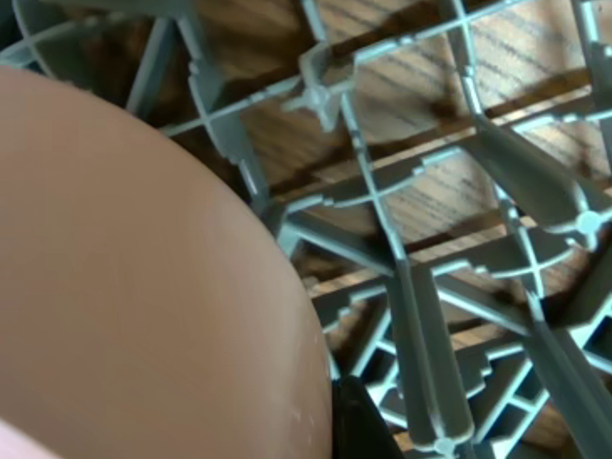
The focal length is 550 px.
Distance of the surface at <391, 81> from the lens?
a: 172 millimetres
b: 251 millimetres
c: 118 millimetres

a

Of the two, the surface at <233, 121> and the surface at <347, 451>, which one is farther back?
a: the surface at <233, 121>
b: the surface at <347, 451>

a

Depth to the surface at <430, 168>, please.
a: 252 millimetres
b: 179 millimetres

b

